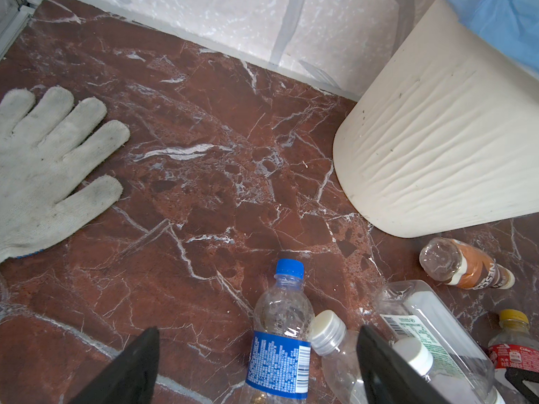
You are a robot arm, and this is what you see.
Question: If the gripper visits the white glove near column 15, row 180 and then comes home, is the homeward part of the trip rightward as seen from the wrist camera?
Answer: Yes.

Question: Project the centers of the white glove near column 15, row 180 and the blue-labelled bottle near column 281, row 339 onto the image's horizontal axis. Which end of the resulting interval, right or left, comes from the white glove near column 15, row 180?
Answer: Left.

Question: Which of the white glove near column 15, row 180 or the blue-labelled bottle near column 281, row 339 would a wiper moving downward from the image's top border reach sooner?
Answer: The white glove.

